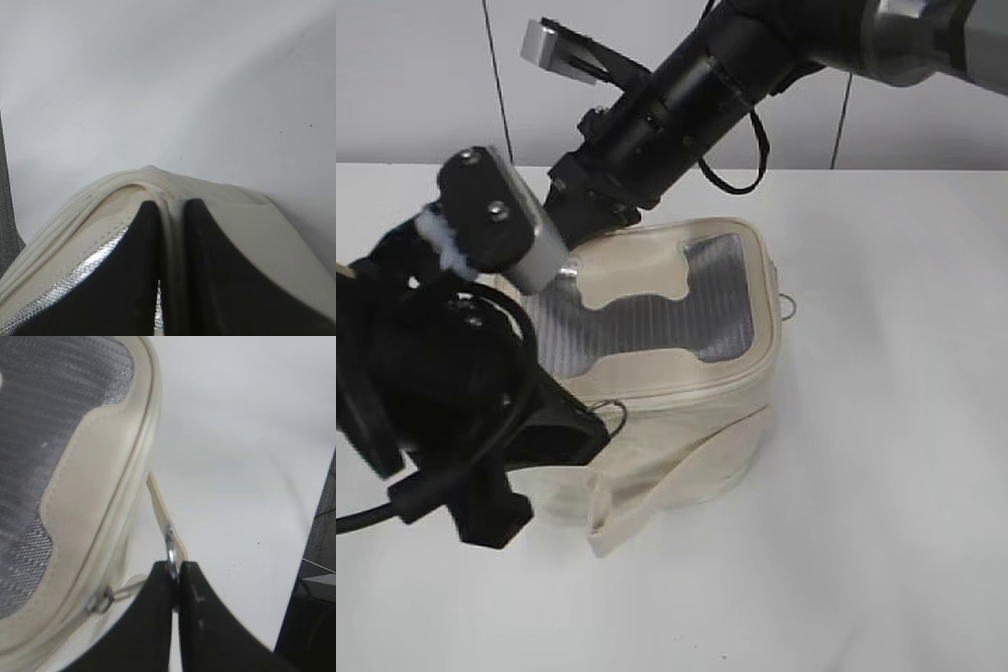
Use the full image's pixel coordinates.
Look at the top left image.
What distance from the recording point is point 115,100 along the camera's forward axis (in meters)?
0.345

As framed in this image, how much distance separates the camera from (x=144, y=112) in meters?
0.320

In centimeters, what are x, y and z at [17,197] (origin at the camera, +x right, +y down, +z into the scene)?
(-18.0, 3.4, 41.9)

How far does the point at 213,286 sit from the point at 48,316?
0.031m

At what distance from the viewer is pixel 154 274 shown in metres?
0.088

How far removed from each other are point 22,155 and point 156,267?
0.379 meters

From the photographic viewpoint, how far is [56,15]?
16.87 inches

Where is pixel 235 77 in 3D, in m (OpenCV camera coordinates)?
(0.053, -0.071, 0.268)

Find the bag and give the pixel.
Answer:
(182, 192)

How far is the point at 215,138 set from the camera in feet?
0.890

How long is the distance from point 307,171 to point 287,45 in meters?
0.093

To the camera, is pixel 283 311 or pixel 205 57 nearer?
pixel 283 311

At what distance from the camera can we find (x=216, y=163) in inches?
10.53

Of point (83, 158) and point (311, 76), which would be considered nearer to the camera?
point (311, 76)

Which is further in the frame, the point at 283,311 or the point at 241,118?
the point at 241,118

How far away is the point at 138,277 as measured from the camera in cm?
7.5

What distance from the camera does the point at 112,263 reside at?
81 mm
